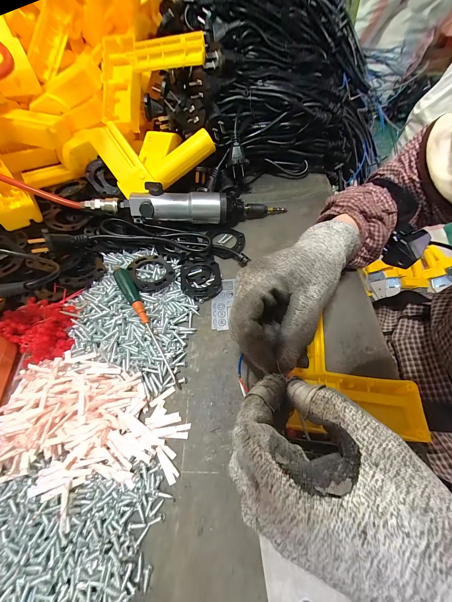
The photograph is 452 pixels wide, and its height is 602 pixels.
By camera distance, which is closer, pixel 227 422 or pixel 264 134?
pixel 227 422

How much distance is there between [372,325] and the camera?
24.1cm

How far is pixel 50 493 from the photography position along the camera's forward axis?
0.18m

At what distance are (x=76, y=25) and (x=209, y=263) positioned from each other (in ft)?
1.47

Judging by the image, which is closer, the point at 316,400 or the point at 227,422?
the point at 316,400

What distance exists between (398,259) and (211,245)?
0.23 metres

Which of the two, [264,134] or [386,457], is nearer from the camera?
[386,457]

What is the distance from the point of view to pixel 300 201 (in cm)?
35.4

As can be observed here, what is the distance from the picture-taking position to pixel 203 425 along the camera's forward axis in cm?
21.5

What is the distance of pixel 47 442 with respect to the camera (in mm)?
191

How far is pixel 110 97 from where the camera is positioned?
13.20 inches

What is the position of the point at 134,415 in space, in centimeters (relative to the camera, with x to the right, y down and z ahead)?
(-8.6, 10.8, 21.9)

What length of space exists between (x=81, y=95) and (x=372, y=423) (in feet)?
1.60

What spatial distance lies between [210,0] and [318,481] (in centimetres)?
53.7

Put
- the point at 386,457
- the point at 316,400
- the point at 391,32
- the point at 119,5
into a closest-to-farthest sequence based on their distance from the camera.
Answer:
the point at 386,457 → the point at 316,400 → the point at 119,5 → the point at 391,32

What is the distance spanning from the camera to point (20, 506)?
181 millimetres

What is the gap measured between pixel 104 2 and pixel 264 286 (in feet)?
1.62

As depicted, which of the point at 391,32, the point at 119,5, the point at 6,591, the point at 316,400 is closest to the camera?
the point at 316,400

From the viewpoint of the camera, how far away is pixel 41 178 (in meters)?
0.34

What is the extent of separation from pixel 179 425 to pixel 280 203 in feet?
1.07

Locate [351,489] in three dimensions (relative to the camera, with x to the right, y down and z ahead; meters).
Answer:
(0.055, 0.083, 0.102)

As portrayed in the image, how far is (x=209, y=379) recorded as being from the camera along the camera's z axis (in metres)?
0.24

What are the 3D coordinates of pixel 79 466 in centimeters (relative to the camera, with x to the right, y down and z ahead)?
(-12.1, 13.7, 19.1)
